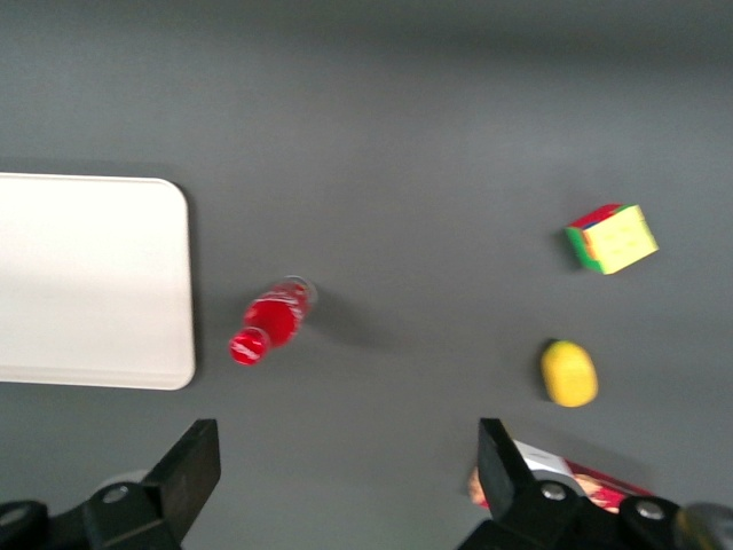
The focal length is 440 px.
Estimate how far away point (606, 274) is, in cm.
53.7
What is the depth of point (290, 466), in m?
0.596
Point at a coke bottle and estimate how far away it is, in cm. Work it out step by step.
Location: (273, 317)
Opposite edges: (255, 301), (288, 340)
Span in pixels = sqrt((288 - 255)**2 + (340 - 301)**2) = 51 px
True span ~ 5.3 cm
Distance from the camera = focal length * true span / span in pixels = 440 * 5.3 / 51 = 45.7 cm
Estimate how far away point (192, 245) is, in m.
0.541
